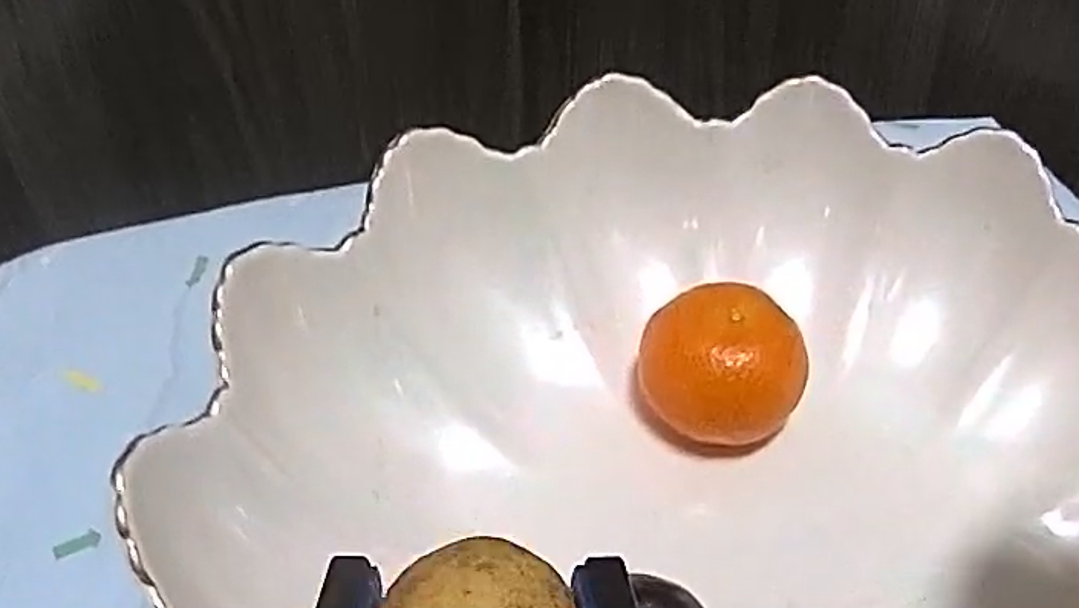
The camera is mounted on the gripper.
Going by the picture, should the white scalloped bowl at (x=946, y=532) be shifted left or right to make it more off-centre?
[a] right [b] left
[a] right
Which vertical edge of the picture, left or right, is furthest from the small mandarin at (x=724, y=366)?
[a] right [b] left
[b] left
